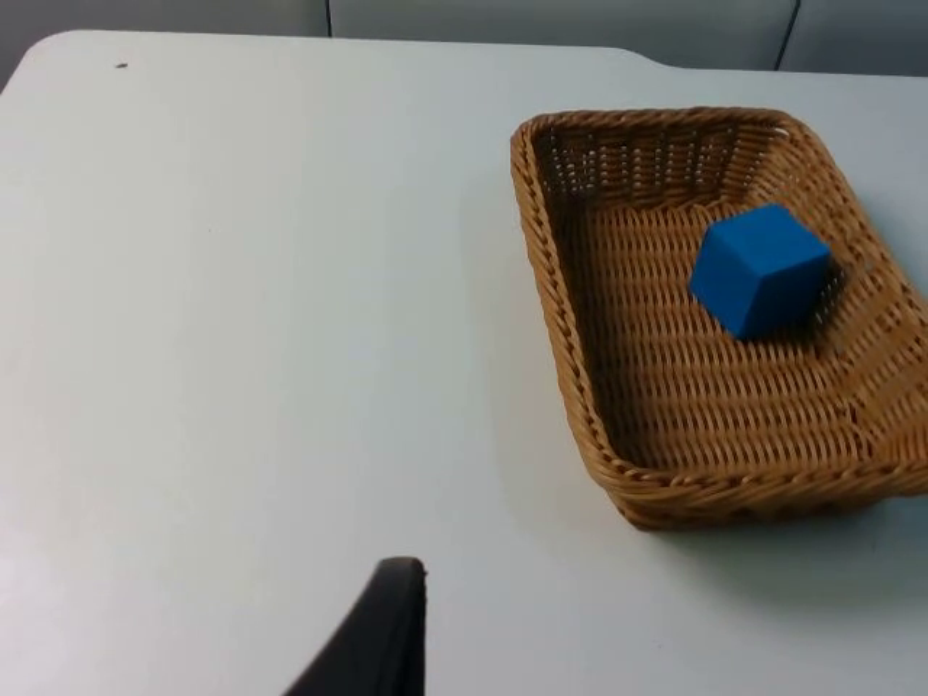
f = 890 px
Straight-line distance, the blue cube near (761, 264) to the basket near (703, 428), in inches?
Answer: 3.8
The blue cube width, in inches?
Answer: 3.1
